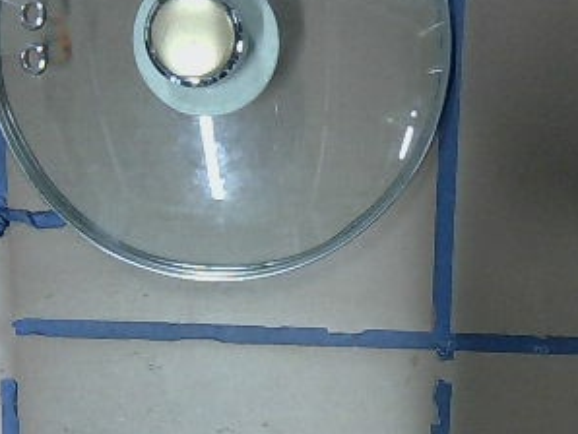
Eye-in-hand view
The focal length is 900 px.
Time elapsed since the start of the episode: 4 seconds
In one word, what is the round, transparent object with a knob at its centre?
Lid
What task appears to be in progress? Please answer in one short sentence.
The task is unclear, but it may involve handling the clear, round object on the taped surface.
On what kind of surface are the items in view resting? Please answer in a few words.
A greyish-brown surface with blue tape
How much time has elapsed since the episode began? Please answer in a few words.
4 seconds
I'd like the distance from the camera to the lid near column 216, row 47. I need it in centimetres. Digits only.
41.1
